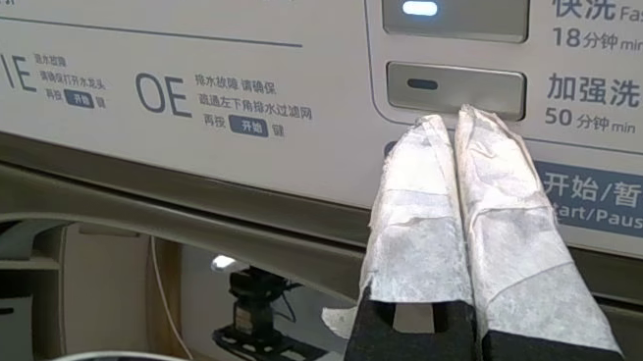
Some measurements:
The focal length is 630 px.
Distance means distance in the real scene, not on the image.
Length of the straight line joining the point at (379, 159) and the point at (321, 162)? ~0.016 metres
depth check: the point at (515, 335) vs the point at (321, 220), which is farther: the point at (321, 220)
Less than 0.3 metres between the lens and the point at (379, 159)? yes
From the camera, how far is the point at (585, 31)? ~0.110 metres
